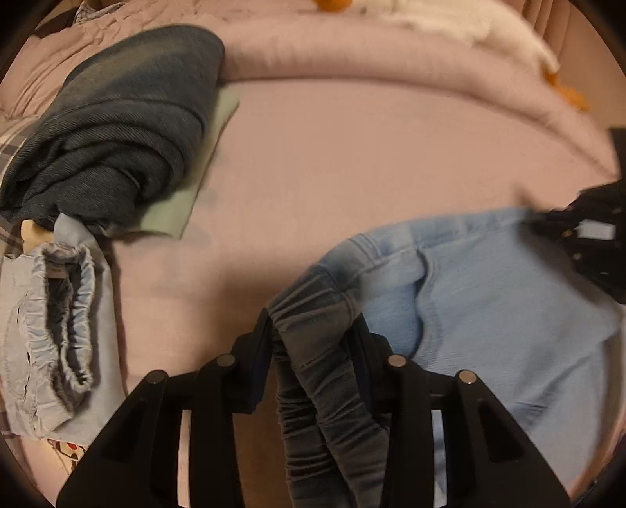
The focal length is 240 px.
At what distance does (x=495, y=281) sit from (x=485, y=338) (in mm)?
41

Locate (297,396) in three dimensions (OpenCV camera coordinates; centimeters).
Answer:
(-0.8, 6.7, 9.8)

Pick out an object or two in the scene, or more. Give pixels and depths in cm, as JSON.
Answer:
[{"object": "bed", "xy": [352, 164], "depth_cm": 17.5}, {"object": "gathered waistband", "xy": [317, 352], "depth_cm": 9.7}]

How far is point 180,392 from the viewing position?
0.06 metres

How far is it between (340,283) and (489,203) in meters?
0.16

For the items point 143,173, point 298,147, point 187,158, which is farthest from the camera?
point 298,147

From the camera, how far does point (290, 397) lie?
0.10 meters

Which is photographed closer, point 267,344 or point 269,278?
point 267,344

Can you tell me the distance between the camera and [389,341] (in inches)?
4.68

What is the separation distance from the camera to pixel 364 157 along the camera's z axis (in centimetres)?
17.8

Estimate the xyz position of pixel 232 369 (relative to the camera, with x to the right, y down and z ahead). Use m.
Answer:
(-0.027, 0.038, 0.069)

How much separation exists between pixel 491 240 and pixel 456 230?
3.4 centimetres

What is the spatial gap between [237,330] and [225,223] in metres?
0.07

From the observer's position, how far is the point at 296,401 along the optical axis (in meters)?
0.10

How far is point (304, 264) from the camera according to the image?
140 mm

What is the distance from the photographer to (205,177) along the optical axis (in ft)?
0.56

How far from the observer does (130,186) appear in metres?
0.11

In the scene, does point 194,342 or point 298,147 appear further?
point 298,147
